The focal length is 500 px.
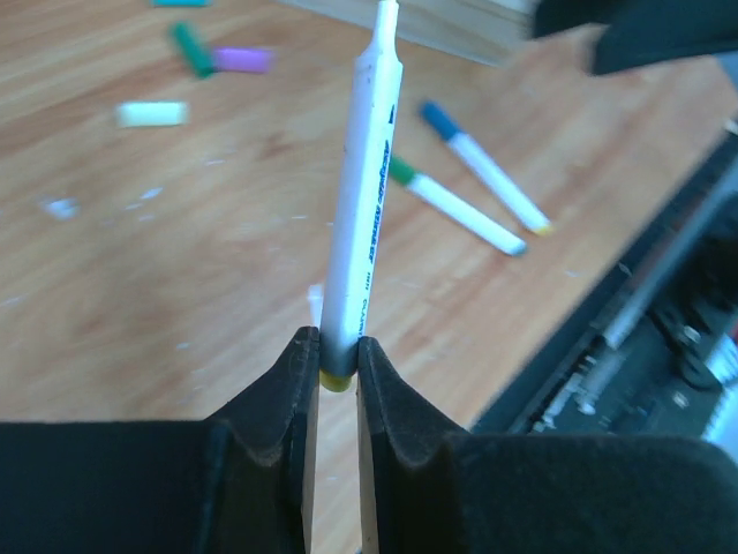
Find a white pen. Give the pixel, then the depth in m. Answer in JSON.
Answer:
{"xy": [363, 196], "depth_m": 0.130}

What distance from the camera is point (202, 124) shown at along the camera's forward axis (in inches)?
10.50

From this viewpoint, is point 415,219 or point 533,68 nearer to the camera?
point 415,219

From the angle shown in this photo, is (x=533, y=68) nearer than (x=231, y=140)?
No

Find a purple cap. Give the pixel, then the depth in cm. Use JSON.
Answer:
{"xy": [243, 59], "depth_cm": 27.8}

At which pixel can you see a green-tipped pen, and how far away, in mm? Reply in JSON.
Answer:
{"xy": [456, 208], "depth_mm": 325}

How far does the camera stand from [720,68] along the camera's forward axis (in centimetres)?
55.7

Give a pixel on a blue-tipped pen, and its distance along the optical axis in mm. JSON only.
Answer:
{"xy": [491, 171], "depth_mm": 346}

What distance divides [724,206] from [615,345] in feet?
0.724

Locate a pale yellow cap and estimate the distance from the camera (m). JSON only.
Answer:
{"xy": [152, 113], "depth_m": 0.248}

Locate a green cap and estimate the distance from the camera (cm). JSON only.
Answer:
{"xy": [190, 50], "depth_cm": 26.6}

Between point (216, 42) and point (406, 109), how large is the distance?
12.7 centimetres

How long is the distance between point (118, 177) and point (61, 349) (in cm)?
8.7

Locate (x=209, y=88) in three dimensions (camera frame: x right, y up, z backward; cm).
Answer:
(-8.9, 10.5, -27.3)

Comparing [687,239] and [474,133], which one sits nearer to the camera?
[474,133]

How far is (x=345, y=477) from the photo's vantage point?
0.260 m

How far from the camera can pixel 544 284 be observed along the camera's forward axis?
0.358 metres

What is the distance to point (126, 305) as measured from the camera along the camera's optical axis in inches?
9.03

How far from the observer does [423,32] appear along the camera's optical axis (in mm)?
344

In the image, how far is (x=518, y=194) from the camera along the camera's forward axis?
0.352 meters

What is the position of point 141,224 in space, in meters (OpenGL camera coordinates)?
(-0.113, 0.026, -0.241)

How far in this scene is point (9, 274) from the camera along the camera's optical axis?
21.0cm

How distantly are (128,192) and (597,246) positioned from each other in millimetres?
334
